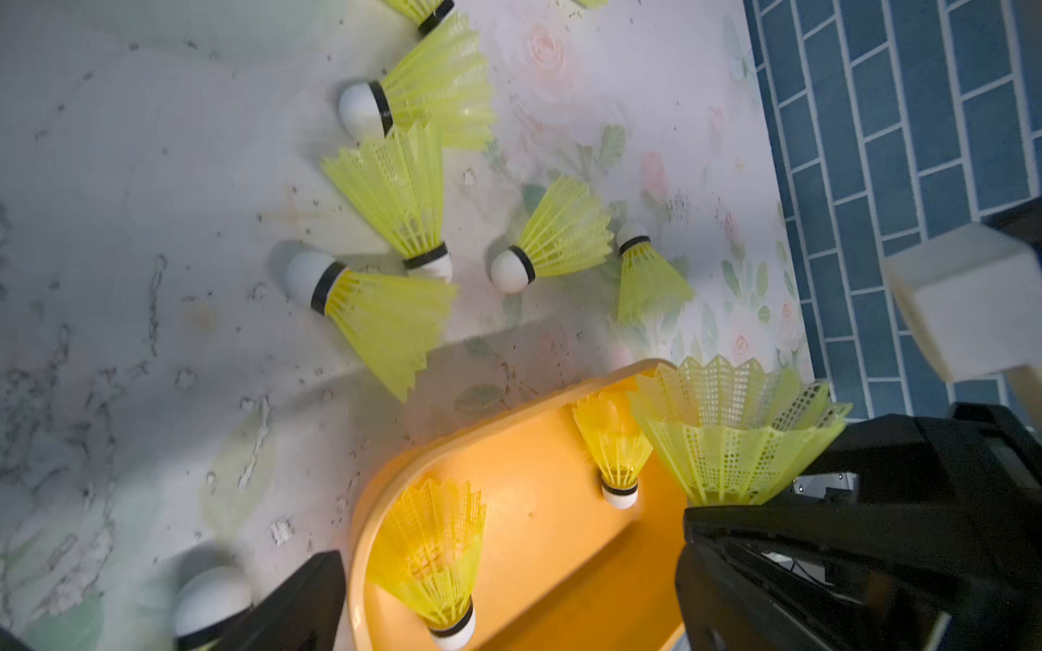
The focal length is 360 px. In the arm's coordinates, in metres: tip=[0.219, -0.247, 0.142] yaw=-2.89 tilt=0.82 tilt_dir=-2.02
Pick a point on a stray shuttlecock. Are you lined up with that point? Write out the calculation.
Stray shuttlecock: pixel (436, 89)
Where the gripper would land if lowered vertically: (375, 467)
Gap right in the picture ≈ 0.012 m
Gap up in the picture ≈ 0.192 m
Picture right, in the arm's axes = (cos(yaw), sin(yaw)) = (cos(-2.89), sin(-2.89)) = (-0.969, -0.249)
Picture up, in the arm's axes = (-sin(yaw), cos(yaw)) = (0.249, -0.969)
Move = gap right * picture right + gap up * picture up = 0.012 * (-0.969, -0.249) + 0.192 * (0.249, -0.969) = (0.036, -0.189) m
Target = tip + move = (0.219, -0.247) + (0.036, -0.189) = (0.255, -0.436) m
Length of the move = sqrt(0.036^2 + (-0.189)^2) = 0.192 m
Lined up (within 0.02 m)? 0.192 >= 0.02, so no
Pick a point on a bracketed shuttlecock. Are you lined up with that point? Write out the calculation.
Bracketed shuttlecock: pixel (388, 313)
Where the gripper would land if lowered vertically: (375, 467)
Gap right in the picture ≈ -0.007 m, after correcting for the viewing angle (in raw pixels, the point is right of the landing spot)
Gap up in the picture ≈ 0.075 m
Picture right, in the arm's axes = (cos(yaw), sin(yaw)) = (cos(-2.89), sin(-2.89)) = (-0.969, -0.249)
Picture up, in the arm's axes = (-sin(yaw), cos(yaw)) = (0.249, -0.969)
Move = gap right * picture right + gap up * picture up = -0.007 * (-0.969, -0.249) + 0.075 * (0.249, -0.969) = (0.025, -0.071) m
Target = tip + move = (0.219, -0.247) + (0.025, -0.071) = (0.244, -0.318) m
Length of the move = sqrt(0.025^2 + (-0.071)^2) = 0.075 m
Lined up (within 0.02 m)? 0.075 >= 0.02, so no
